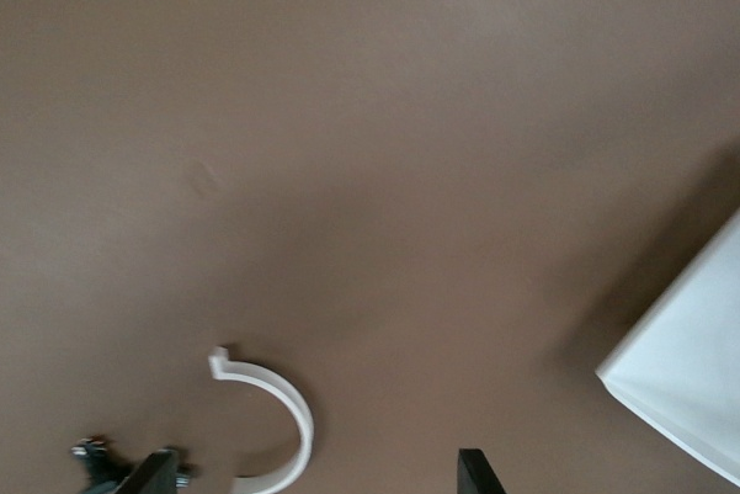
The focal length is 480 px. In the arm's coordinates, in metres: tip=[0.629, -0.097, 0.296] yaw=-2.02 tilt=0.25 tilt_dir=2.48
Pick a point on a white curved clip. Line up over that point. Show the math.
White curved clip: pixel (305, 429)
Spot straight below the gripper: (355, 241)
Gap right in the picture ≈ -0.055 m
Gap up in the picture ≈ -0.195 m
Picture right, in the arm's axes = (cos(yaw), sin(yaw)) = (cos(-2.02), sin(-2.02)) = (-0.434, -0.901)
Picture up, in the arm's axes = (-sin(yaw), cos(yaw)) = (0.901, -0.434)
Move = gap right × picture right + gap up × picture up = -0.055 × (-0.434, -0.901) + (-0.195) × (0.901, -0.434) = (-0.152, 0.134) m
New position = tip + move = (0.629, -0.097) + (-0.152, 0.134) = (0.477, 0.037) m
Length of the move = √((-0.152)² + 0.134²) = 0.203 m
Lined up to begin with (within 0.02 m)? 0.203 ≥ 0.02, so no
